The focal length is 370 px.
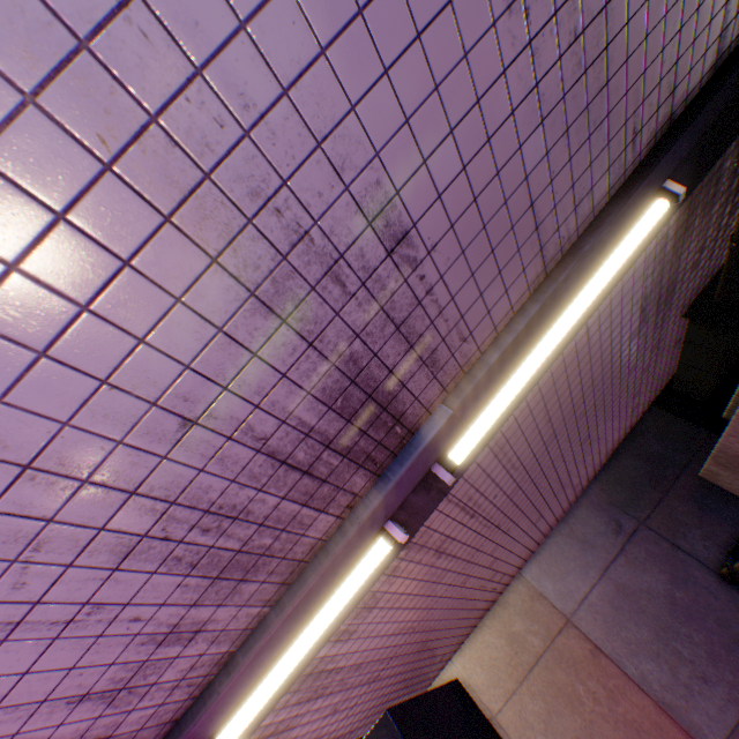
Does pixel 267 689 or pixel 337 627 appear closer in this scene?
pixel 267 689

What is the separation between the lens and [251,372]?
1176 millimetres

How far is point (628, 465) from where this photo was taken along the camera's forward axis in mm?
5055

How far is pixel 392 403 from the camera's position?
1687mm

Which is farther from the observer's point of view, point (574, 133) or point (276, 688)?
point (276, 688)

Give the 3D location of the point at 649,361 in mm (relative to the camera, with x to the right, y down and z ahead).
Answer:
(3173, -85, 4188)

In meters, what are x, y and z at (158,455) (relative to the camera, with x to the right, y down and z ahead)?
(-0.64, 0.26, 1.11)

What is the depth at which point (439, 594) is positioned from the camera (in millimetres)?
3406

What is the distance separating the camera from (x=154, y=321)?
3.09ft

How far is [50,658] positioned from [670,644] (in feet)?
18.5

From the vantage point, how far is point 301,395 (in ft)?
4.41

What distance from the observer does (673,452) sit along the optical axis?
16.0ft

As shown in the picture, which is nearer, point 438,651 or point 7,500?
point 7,500

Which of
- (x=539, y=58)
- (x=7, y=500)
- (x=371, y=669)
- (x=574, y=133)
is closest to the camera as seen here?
(x=7, y=500)

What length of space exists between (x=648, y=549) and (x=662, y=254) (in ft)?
12.2

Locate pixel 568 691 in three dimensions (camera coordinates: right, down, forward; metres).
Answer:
(2.32, 3.74, 4.30)

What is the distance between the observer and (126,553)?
120cm

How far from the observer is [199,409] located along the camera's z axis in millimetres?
1126

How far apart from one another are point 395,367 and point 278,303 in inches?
25.0

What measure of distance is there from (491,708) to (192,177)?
6.23m

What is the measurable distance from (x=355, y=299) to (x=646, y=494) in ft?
17.7

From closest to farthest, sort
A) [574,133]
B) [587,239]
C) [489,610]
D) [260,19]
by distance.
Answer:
[260,19] → [574,133] → [587,239] → [489,610]

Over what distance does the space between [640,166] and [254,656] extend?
3.23m
